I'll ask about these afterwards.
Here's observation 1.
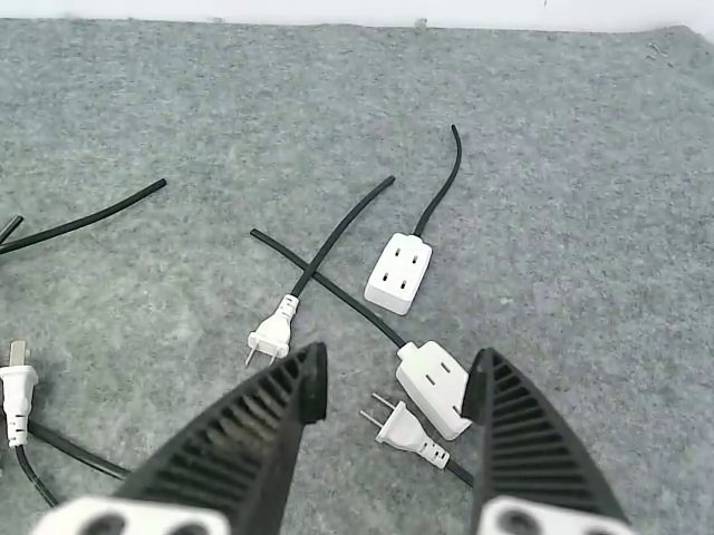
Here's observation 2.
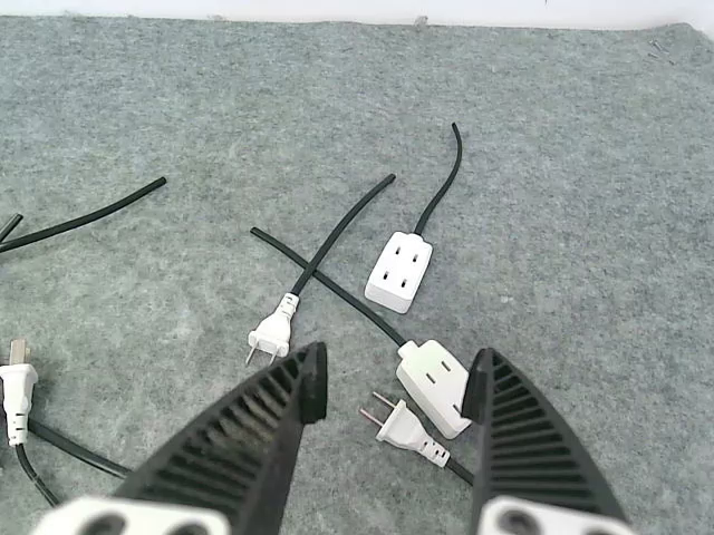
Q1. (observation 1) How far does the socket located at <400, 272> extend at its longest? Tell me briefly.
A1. Around 2.0 inches, longest side.

